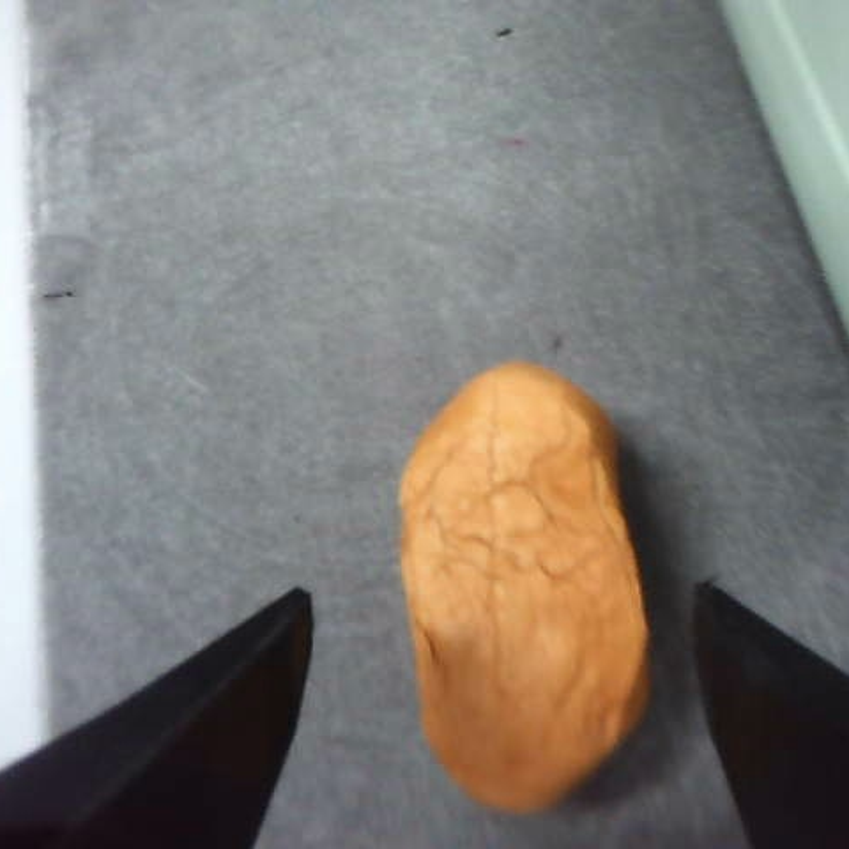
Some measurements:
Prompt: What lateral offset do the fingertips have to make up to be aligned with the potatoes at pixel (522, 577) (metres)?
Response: It's 0.003 metres to the right.

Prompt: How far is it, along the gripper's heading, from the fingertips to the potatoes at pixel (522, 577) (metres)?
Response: 0.028 metres from the fingertips.

